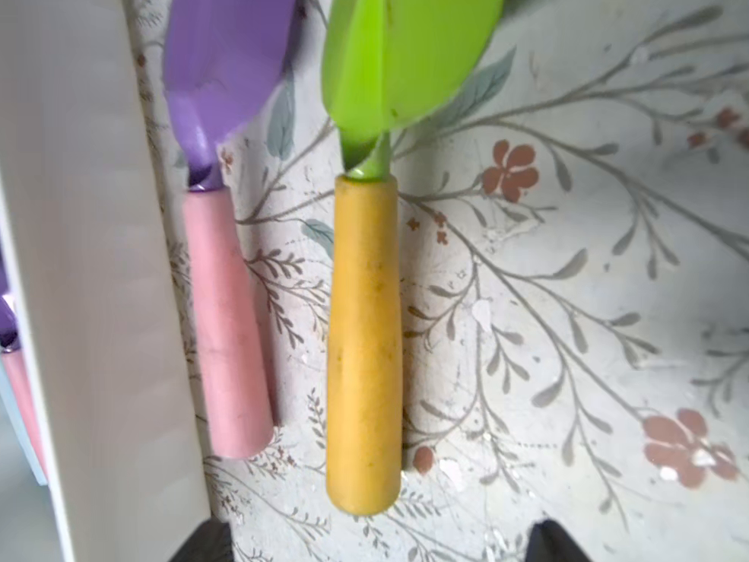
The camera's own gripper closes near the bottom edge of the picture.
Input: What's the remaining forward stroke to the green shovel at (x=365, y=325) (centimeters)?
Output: 5.8 cm
